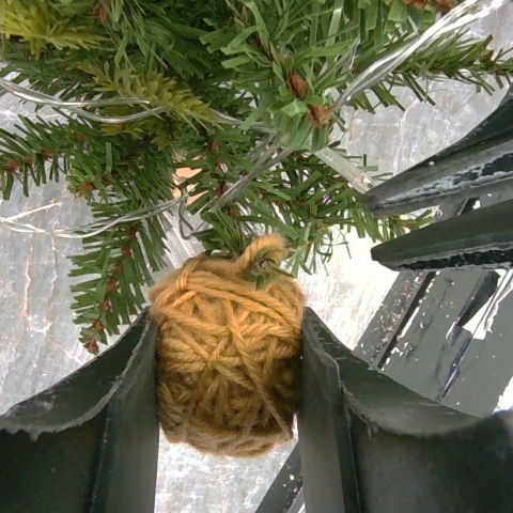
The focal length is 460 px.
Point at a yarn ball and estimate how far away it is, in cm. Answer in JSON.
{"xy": [227, 358], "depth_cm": 11.2}
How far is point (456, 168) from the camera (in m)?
0.093
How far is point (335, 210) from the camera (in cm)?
17.7
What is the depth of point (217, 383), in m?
0.113
